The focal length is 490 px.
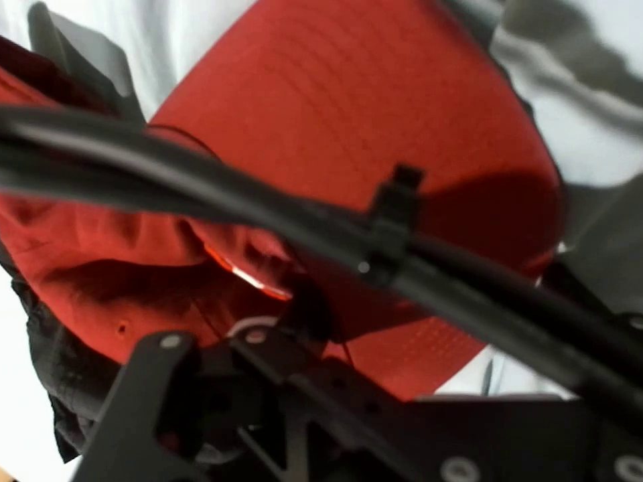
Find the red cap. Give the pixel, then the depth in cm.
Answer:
(366, 100), 12.5 cm

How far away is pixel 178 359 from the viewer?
10.6 centimetres

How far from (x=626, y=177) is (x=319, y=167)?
0.080 meters

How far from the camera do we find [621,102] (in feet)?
0.388

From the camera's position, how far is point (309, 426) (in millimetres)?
92

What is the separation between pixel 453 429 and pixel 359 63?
0.287 feet

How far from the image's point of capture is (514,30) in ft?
0.406

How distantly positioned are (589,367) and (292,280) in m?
0.080

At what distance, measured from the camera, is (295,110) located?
129mm

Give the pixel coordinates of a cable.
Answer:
[286, 213]

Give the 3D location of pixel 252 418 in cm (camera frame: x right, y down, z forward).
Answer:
(-1.6, 4.2, 11.7)

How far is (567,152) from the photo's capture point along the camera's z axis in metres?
0.130

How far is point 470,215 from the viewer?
13.1 cm

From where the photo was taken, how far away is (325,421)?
0.279 feet

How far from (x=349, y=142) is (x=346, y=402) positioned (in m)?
0.068

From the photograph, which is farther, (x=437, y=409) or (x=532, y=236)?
(x=532, y=236)

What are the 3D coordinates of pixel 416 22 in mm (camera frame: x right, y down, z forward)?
(23, -54, 121)

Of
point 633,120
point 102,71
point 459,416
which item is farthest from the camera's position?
point 102,71

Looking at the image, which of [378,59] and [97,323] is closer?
[378,59]
